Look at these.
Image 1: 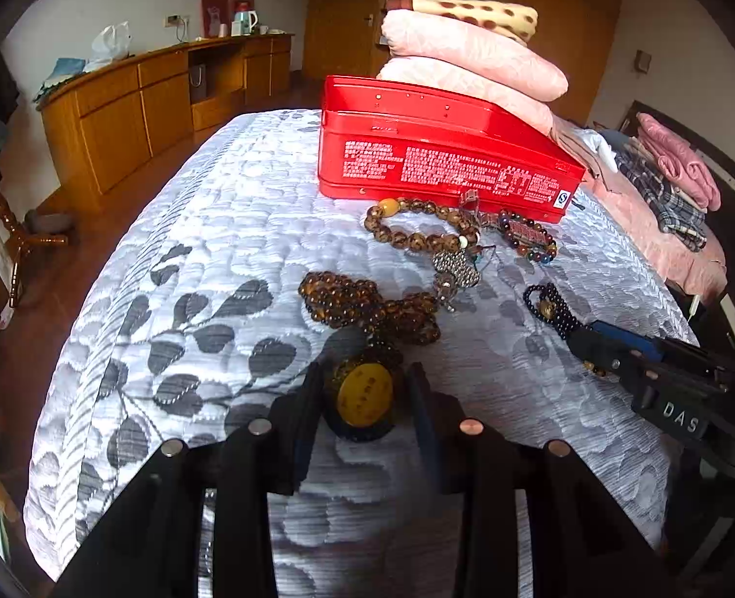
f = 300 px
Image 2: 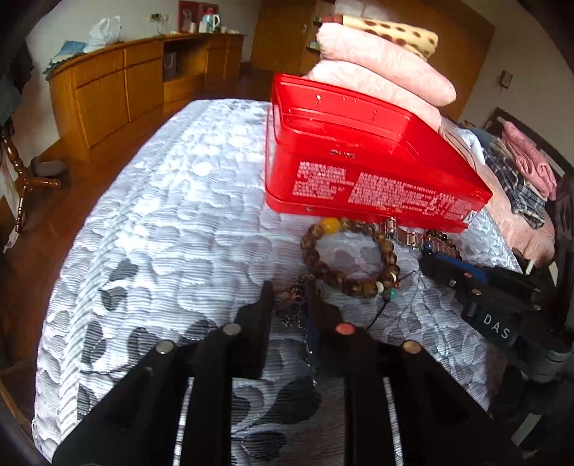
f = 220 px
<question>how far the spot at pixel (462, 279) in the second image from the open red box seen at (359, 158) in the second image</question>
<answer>The vector from the spot at pixel (462, 279) in the second image to the open red box seen at (359, 158) in the second image has a length of 109 mm.</answer>
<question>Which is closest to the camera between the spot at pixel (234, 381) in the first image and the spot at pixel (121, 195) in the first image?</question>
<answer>Looking at the spot at pixel (234, 381) in the first image and the spot at pixel (121, 195) in the first image, what sits nearer the lens is the spot at pixel (234, 381) in the first image.</answer>
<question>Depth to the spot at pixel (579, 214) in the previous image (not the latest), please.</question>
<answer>The spot at pixel (579, 214) in the previous image (not the latest) is at a depth of 289 mm.</answer>
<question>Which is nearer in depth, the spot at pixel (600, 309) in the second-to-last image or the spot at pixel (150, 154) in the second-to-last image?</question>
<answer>Between the spot at pixel (600, 309) in the second-to-last image and the spot at pixel (150, 154) in the second-to-last image, the lens is nearest to the spot at pixel (600, 309) in the second-to-last image.</answer>
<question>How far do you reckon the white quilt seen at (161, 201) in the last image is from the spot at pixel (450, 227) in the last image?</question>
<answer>The spot at pixel (450, 227) in the last image lies at a distance from the white quilt seen at (161, 201) in the last image of about 284 mm.</answer>
